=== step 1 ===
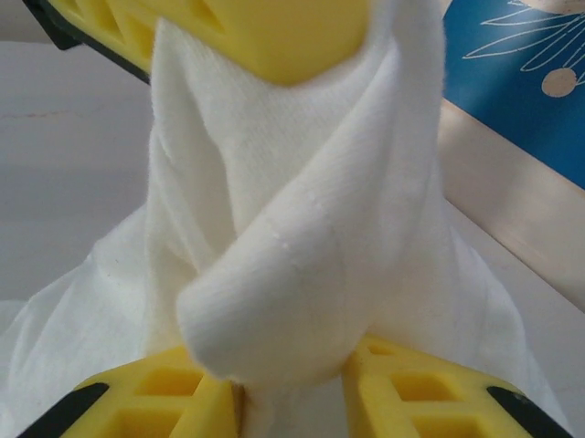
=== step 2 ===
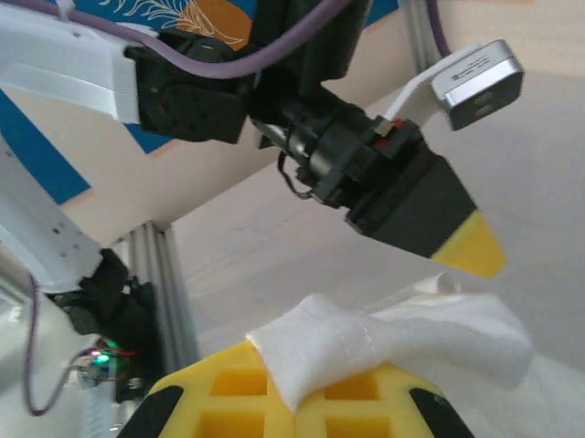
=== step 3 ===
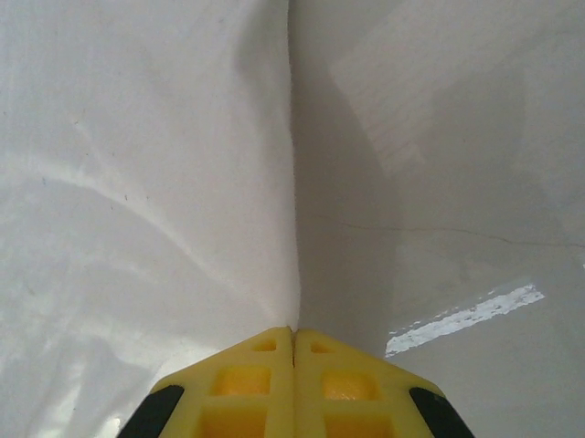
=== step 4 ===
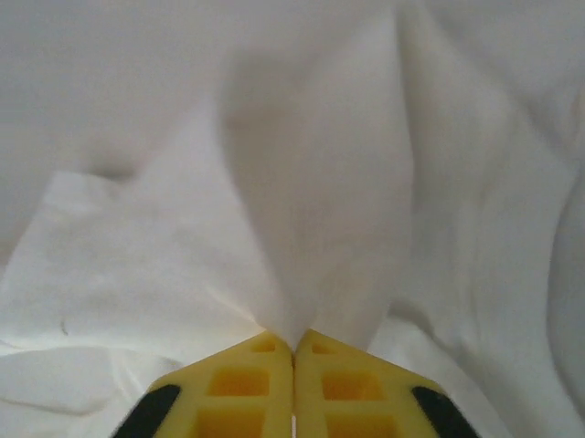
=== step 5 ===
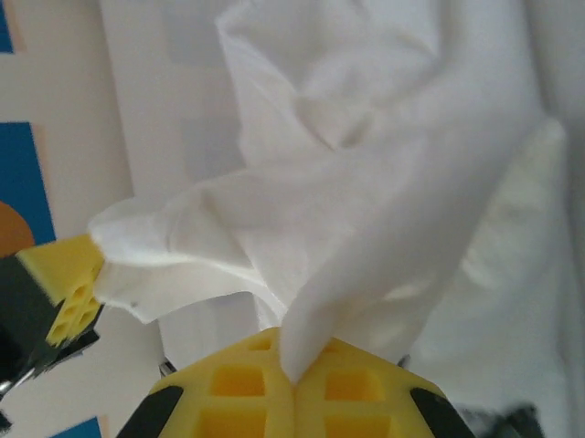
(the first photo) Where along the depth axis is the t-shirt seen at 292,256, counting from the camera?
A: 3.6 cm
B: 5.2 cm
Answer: B: 5.2 cm
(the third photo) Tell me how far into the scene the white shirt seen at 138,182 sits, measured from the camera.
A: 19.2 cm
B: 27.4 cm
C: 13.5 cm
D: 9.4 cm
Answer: A: 19.2 cm
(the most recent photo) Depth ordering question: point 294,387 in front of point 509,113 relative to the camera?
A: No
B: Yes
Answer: B: Yes
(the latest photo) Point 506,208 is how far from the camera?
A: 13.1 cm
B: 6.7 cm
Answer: A: 13.1 cm
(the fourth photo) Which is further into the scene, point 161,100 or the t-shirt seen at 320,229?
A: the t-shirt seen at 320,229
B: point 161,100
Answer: B: point 161,100
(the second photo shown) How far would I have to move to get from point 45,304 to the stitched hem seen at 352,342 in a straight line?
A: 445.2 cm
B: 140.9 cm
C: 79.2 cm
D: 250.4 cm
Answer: C: 79.2 cm
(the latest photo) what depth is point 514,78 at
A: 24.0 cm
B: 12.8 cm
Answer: B: 12.8 cm
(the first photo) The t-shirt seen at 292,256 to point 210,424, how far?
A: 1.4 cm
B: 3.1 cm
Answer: B: 3.1 cm
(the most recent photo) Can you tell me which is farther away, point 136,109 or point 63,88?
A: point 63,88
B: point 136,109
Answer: A: point 63,88
